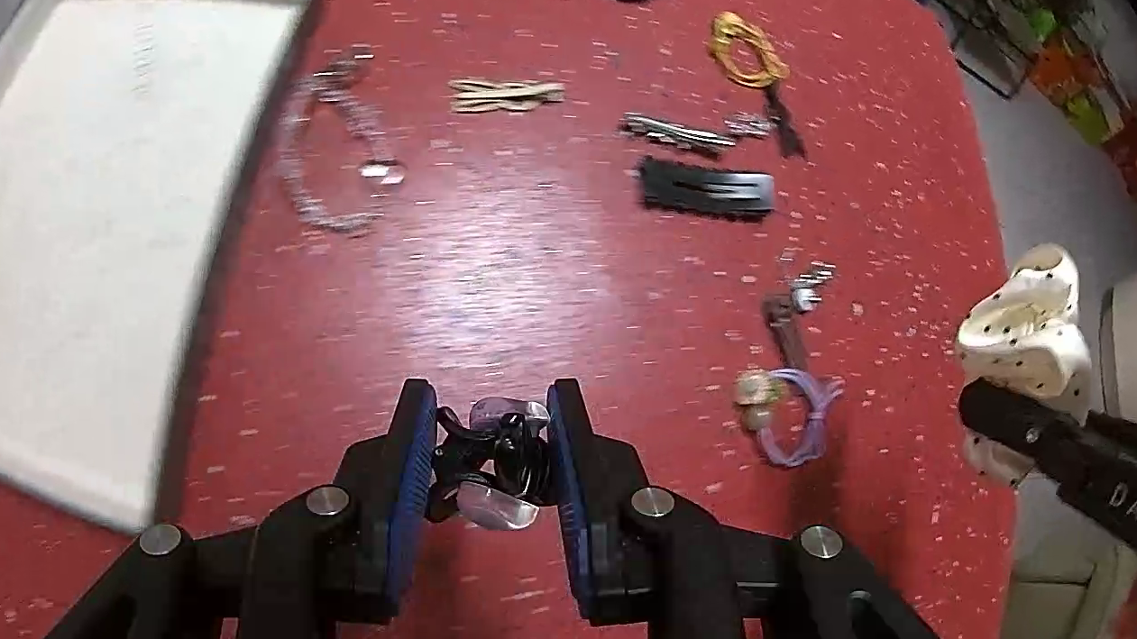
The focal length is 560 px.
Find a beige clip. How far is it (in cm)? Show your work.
Location: (504, 94)
Opposite edges: (452, 96), (563, 96)
Span in the image = 563 - 452 = 111 px
True span ≈ 6.1 cm
Distance from the camera = focal length · true span / span in the image = 560 · 6.1 / 111 = 30.8 cm
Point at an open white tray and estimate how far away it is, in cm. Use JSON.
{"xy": [80, 214], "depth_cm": 22.8}
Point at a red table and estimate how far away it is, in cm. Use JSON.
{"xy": [486, 286], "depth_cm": 25.4}
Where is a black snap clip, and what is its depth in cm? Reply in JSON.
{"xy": [707, 186], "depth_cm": 28.7}
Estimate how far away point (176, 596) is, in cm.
5.4
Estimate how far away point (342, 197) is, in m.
0.258
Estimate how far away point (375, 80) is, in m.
0.283
